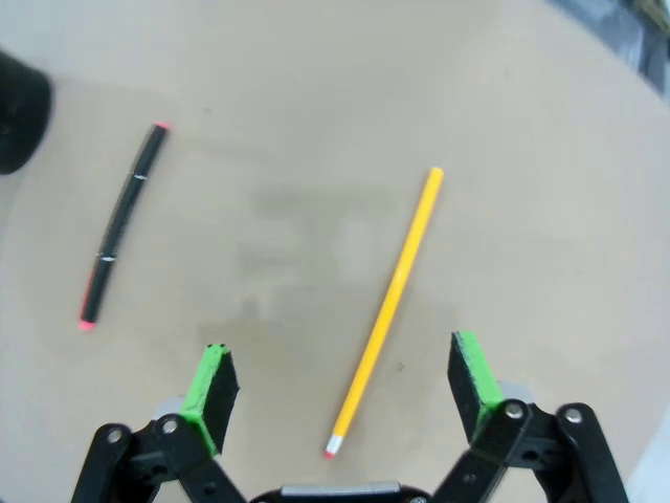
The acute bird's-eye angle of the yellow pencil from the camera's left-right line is 70 degrees.
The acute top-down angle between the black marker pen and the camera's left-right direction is 66 degrees.
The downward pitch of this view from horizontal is 85 degrees.
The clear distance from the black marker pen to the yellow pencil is 15cm.
